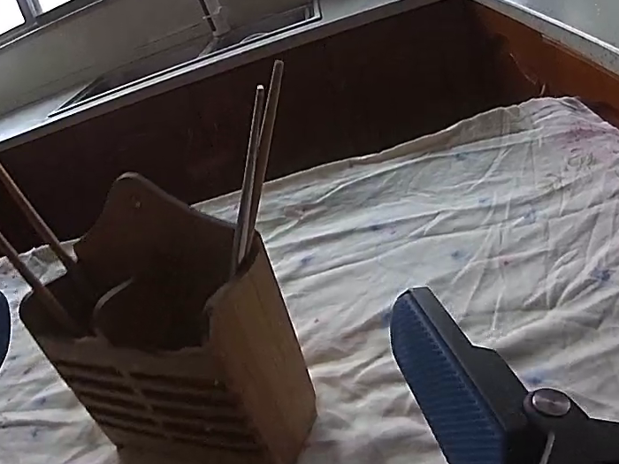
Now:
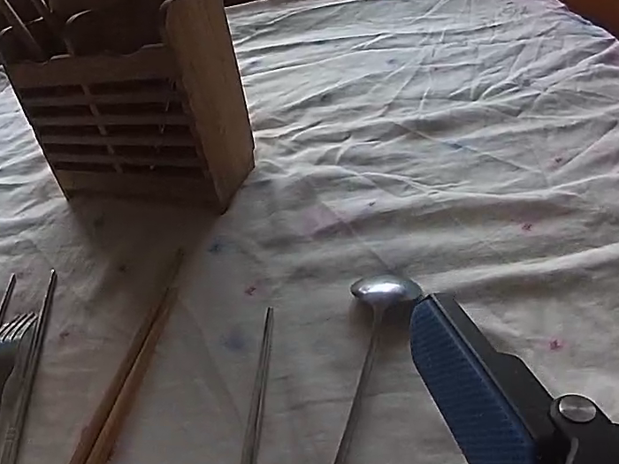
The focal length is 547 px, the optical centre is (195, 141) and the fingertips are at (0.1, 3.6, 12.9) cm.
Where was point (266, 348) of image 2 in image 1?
out of view
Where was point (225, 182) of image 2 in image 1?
[285, 453]
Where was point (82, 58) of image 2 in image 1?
[119, 349]
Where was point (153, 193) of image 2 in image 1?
[209, 460]
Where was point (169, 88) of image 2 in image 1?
[218, 389]
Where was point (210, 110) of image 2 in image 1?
[265, 397]
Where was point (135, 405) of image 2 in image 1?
out of view
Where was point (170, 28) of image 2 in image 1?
[214, 336]
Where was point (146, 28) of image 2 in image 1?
[187, 309]
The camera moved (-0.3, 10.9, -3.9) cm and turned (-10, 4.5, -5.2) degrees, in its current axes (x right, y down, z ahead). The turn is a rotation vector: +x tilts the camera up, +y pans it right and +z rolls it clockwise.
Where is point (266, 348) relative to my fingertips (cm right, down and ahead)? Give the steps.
In image 1: out of view, so can't triangulate
Depth: about 24.4 cm
Right of the camera: about 3.3 cm
Down from the camera: about 9.8 cm
Offset = (right, down, depth) - fingertips = (3.3, 9.8, 24.4) - (0.1, 3.6, 12.9) = (3.2, 6.2, 11.5) cm
If I closed now, would that point be between the fingertips? no
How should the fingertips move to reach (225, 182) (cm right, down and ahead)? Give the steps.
In image 1: (285, 453)
Lens distortion: too large to triangulate
Depth: about 35.1 cm
Right of the camera = (x - centre x) * depth / focal length = (225 - 195) * 35.1 / 547 = 1.9 cm
Down from the camera = (y - centre y) * depth / focal length = (182 - 141) * 35.1 / 547 = 2.6 cm
Offset = (right, down, depth) - fingertips = (1.9, 2.6, 35.1) - (0.1, 3.6, 12.9) = (1.8, -1.0, 22.2) cm
If I closed now, would that point be between the fingertips? no
